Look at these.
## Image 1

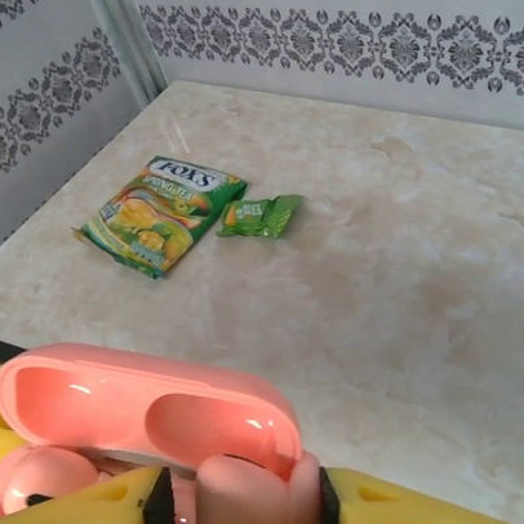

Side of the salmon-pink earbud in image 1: left.
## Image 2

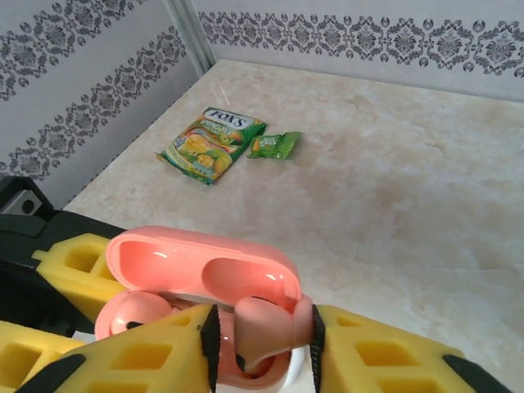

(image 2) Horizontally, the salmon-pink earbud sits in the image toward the left.
